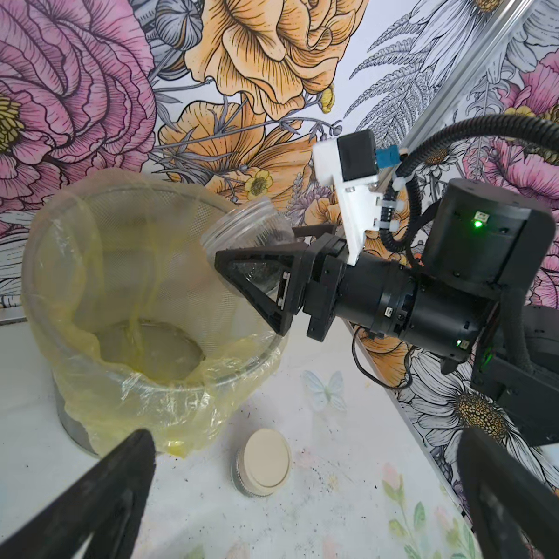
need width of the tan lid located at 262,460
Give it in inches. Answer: 3.0 in wide.
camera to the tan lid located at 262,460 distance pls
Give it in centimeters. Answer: Estimated at 45.2 cm.
